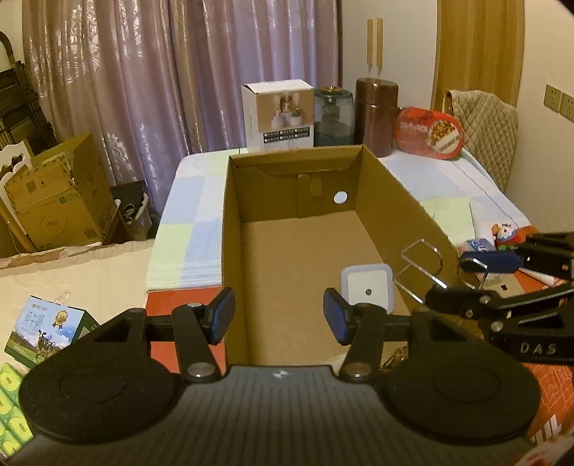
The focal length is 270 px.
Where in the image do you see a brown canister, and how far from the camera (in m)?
(377,115), 0.576 m

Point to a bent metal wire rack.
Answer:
[422, 251]

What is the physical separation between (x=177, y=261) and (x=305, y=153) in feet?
0.837

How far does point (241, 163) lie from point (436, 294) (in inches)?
12.33

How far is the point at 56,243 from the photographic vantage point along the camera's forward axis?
2.728 ft

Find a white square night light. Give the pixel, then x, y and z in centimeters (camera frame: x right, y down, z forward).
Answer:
(366,292), at (10.2, 7.8, 29.7)

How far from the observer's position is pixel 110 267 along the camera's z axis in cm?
74.1

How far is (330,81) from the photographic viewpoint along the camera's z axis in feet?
4.398

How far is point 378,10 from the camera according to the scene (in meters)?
0.751

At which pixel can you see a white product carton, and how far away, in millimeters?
[276, 115], 521 millimeters

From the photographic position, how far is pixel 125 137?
1340 mm

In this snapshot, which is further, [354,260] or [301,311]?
[354,260]

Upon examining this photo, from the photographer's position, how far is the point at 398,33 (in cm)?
70.2

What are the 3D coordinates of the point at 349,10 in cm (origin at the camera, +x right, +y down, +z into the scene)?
(34.3, -106.8, 96.4)

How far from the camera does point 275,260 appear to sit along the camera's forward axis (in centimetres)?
38.7

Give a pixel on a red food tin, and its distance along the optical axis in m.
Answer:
(429,133), 0.608 m

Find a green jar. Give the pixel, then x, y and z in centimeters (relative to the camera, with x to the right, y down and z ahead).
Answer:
[334, 115], at (12.3, -25.5, 56.4)

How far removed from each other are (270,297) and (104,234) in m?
0.932

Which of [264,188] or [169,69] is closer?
[264,188]

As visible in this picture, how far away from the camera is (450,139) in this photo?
593mm

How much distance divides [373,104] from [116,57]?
1.354 metres

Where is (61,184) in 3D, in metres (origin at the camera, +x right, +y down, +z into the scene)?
(-0.796, -0.156, 0.723)

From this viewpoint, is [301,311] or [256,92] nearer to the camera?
[301,311]
